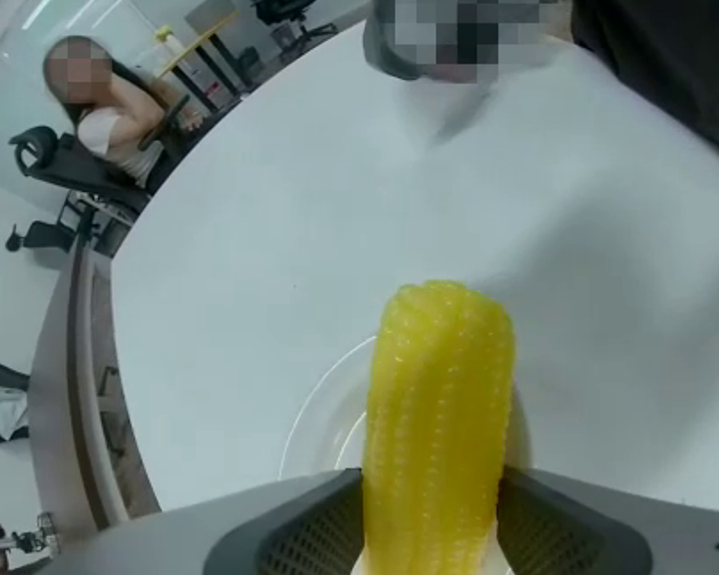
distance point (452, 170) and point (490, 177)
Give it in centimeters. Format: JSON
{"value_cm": 2.3}

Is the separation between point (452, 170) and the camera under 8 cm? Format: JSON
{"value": false}

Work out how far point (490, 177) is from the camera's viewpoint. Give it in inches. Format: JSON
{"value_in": 5.7}

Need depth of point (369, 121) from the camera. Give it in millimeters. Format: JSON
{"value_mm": 192}

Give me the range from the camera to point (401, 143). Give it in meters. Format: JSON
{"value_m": 0.175}

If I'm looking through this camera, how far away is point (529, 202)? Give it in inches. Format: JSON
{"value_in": 5.2}

